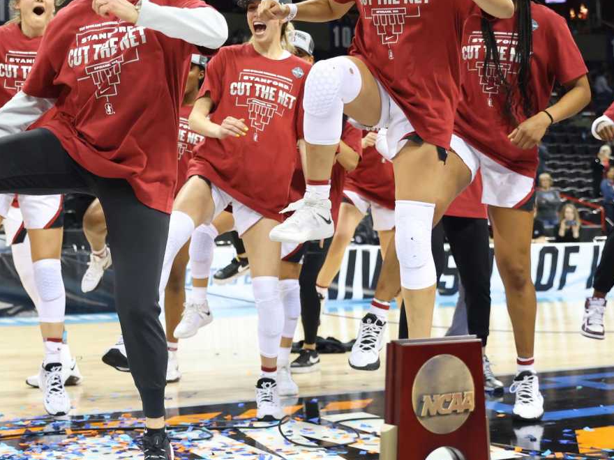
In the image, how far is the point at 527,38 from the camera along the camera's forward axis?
4.90m

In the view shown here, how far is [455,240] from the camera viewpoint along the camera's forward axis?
17.0 feet

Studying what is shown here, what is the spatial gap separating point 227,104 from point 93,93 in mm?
2011

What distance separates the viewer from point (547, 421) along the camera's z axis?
467cm

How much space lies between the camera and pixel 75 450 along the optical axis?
12.8 ft

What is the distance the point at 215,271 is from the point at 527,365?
516 cm

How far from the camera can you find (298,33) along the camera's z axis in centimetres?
611

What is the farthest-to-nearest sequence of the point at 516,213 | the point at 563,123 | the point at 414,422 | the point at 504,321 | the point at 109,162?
the point at 563,123 > the point at 504,321 > the point at 516,213 > the point at 109,162 > the point at 414,422

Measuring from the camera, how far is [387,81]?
4.03 metres

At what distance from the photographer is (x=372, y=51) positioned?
13.4ft

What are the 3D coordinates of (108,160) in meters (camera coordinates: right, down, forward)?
(-0.64, -0.22, 3.43)

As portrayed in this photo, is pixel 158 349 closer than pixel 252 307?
Yes

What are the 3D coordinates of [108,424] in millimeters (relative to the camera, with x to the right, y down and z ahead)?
(-821, 806, 4476)

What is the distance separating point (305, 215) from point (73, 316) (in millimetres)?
6614

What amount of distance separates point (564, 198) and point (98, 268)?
38.6 feet

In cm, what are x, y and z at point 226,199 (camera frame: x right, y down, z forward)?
(-41, -15, 545)

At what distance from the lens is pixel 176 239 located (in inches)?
201

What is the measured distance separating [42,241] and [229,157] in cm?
102

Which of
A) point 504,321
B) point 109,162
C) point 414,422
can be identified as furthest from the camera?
point 504,321

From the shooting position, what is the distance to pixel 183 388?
5704mm

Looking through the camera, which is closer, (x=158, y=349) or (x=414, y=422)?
(x=414, y=422)

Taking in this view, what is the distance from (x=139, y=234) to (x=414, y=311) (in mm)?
1167

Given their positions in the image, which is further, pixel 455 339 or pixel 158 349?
pixel 158 349
